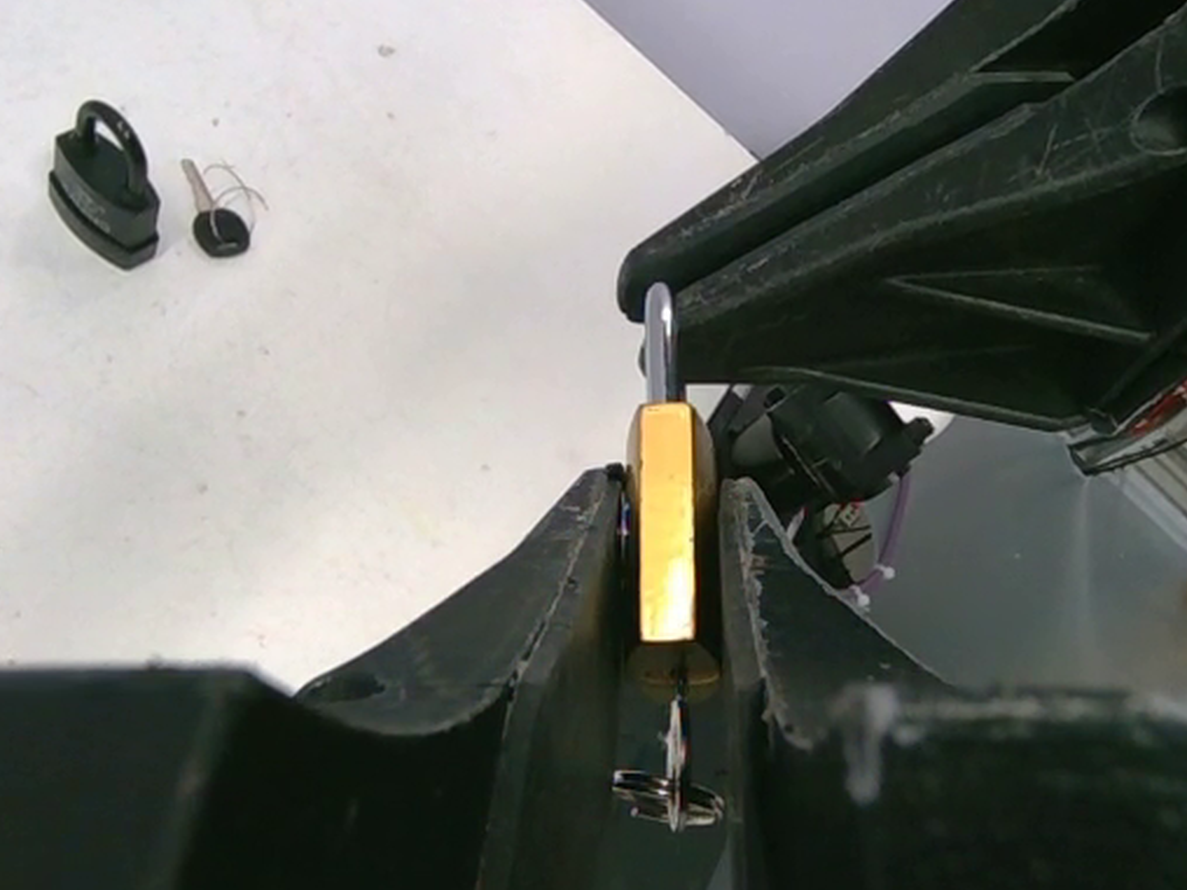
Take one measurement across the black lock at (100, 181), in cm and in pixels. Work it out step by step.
Actual size ≈ 7.0 cm
Edge pixels: (73, 126), (141, 262)
Apparent size = √((141 − 73)² + (262 − 126)²) = 152 px
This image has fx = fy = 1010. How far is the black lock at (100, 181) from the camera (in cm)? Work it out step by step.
Distance = focal length × actual size ÷ apparent size = 1010 × 7.0 ÷ 152 = 46.5 cm
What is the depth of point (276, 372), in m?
0.525
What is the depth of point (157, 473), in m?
0.473
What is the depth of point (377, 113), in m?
0.632
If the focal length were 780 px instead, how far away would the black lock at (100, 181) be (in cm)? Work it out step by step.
Distance = focal length × actual size ÷ apparent size = 780 × 7.0 ÷ 152 = 35.9 cm
